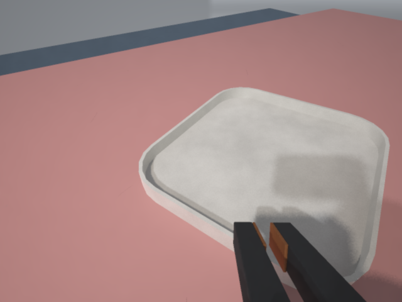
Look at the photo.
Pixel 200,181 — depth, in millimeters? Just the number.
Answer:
178
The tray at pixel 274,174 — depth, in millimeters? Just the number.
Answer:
182
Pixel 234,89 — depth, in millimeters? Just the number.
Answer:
267
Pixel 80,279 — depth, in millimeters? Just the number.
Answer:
130
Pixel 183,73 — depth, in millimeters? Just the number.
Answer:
339
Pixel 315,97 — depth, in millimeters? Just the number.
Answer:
277
